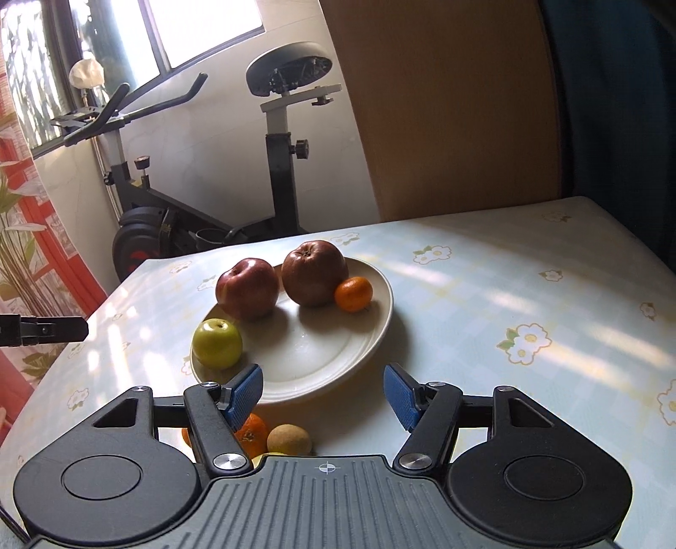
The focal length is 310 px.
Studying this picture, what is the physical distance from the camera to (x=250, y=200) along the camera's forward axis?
116.1 cm

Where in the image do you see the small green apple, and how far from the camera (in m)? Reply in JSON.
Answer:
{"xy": [217, 343], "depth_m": 0.261}

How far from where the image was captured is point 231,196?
3.818ft

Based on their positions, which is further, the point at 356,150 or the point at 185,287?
the point at 356,150

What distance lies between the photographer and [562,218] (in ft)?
1.081

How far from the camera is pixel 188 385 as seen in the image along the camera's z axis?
28.6cm

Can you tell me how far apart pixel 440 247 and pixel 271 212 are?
93.0cm

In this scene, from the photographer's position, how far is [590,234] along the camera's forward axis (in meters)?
0.286

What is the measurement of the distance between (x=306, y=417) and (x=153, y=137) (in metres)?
1.300

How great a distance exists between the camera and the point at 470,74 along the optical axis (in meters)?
0.317

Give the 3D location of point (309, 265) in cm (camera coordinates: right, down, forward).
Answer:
(-1.4, -2.8, 29.3)

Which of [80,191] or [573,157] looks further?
[80,191]

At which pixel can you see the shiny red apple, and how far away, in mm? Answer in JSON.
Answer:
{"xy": [247, 288], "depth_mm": 300}

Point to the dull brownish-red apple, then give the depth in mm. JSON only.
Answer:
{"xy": [314, 272], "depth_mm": 293}

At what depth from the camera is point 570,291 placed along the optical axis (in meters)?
0.231

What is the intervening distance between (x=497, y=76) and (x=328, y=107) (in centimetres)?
71.6

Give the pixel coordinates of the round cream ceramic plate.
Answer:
(372,333)

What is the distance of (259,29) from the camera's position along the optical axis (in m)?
0.796

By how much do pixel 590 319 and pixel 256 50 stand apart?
1.124 m

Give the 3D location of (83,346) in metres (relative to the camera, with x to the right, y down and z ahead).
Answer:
(-0.410, 0.084, 0.419)

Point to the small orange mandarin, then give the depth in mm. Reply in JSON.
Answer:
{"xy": [353, 294], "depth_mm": 278}

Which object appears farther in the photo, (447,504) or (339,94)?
(339,94)
